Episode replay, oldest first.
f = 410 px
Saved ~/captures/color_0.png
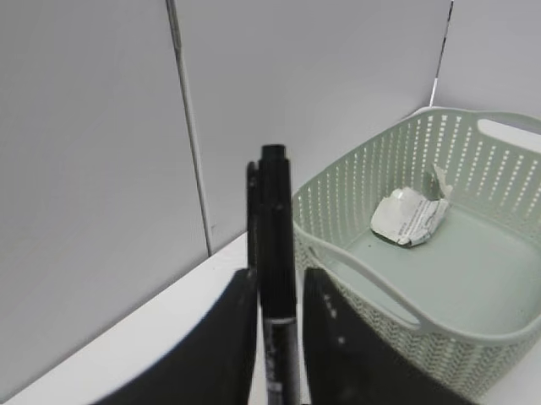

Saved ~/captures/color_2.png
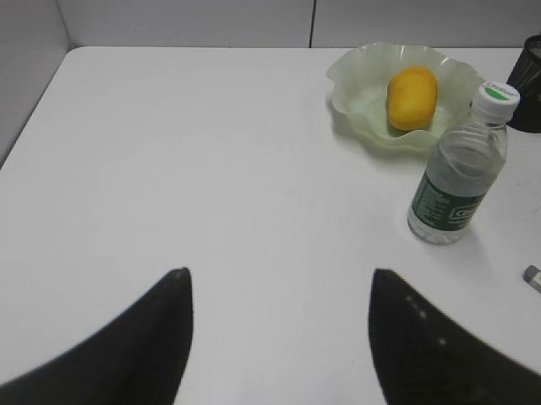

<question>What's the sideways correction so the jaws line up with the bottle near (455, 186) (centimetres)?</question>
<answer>15.9 to the right</answer>
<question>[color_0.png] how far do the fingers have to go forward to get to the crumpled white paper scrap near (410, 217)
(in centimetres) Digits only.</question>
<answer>21.8</answer>
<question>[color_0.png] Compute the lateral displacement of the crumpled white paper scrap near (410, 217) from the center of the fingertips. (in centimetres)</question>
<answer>11.4 to the right</answer>
